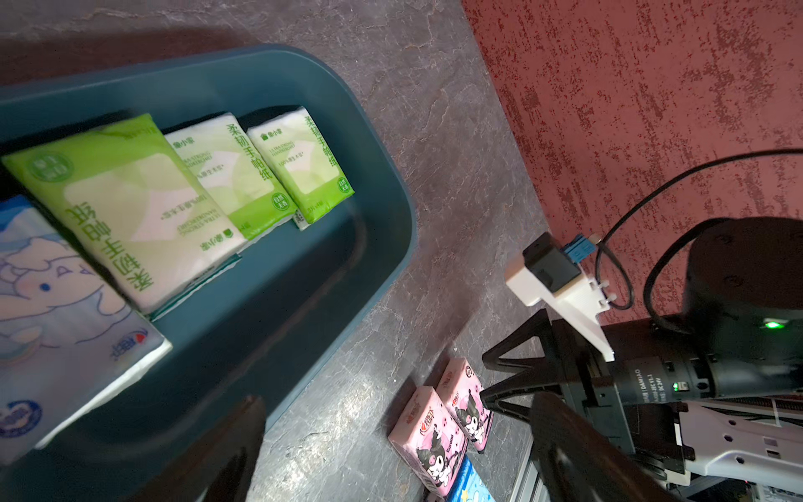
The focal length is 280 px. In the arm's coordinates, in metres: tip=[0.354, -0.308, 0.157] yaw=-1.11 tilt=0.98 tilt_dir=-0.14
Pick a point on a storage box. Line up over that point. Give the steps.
Storage box: at (347, 108)
Going straight down, the gripper lands at: (306, 383)
Offset right in the image ≈ 0.018 m
Offset up in the image ≈ 0.181 m
Image right, in the arm's axes = (cos(yaw), sin(yaw)) = (cos(-1.11), sin(-1.11)) = (0.445, -0.896)
Image up, in the arm's axes = (-sin(yaw), cos(yaw)) = (0.896, 0.445)
Move = offset right * image right + offset up * image up = 0.018 * (0.445, -0.896) + 0.181 * (0.896, 0.445) = (0.170, 0.064) m
New position = tip + move = (0.354, -0.308) + (0.170, 0.064) = (0.524, -0.244) m
Length of the move = sqrt(0.170^2 + 0.064^2) = 0.182 m
Lined up to begin with (within 0.02 m)? 0.182 >= 0.02, so no
